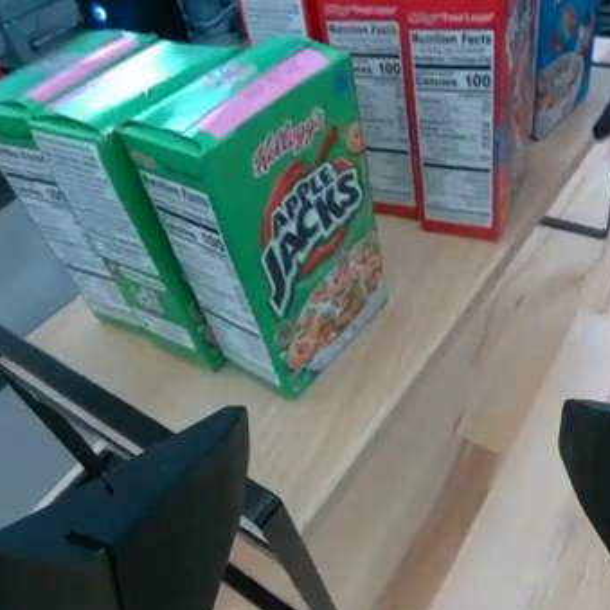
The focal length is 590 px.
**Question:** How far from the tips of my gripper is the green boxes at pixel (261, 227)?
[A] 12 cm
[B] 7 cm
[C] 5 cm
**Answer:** [A]

